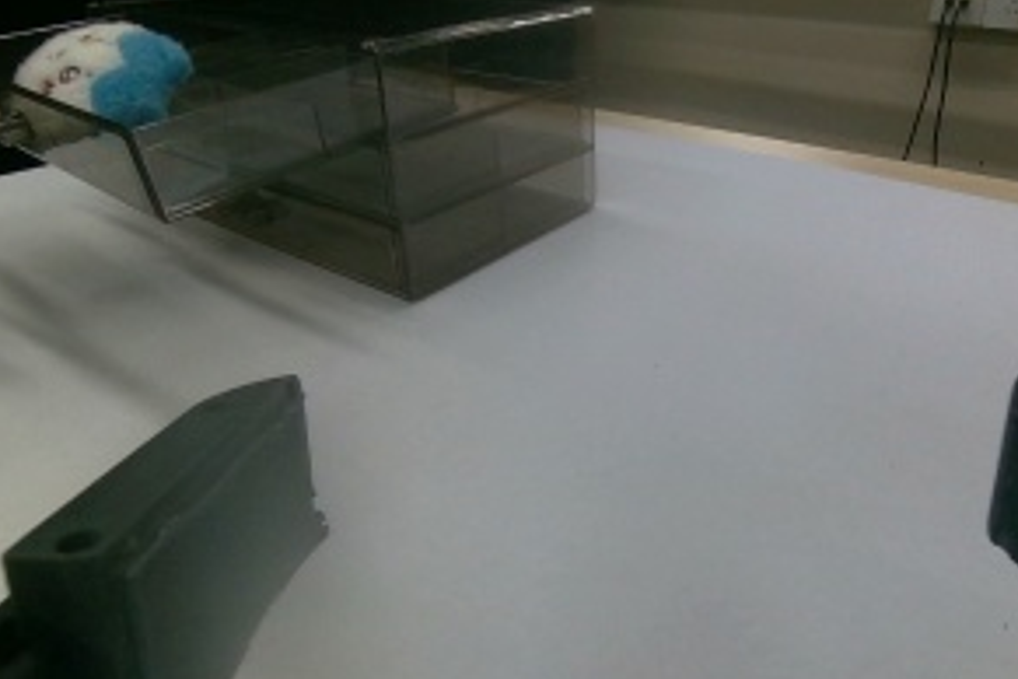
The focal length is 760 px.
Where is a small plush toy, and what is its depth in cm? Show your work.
Location: (106, 68)
Edges: (42, 43), (173, 90)
Size in pixels = √((173 - 42)² + (90 - 43)²) = 139 px
True size ≈ 5.5 cm
Depth = focal length · true size / size in pixels = 760 · 5.5 / 139 = 30.1 cm
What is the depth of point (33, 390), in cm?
27.7
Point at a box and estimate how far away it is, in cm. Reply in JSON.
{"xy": [376, 134], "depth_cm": 28.8}
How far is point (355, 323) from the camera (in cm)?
31.2
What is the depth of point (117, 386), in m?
0.277
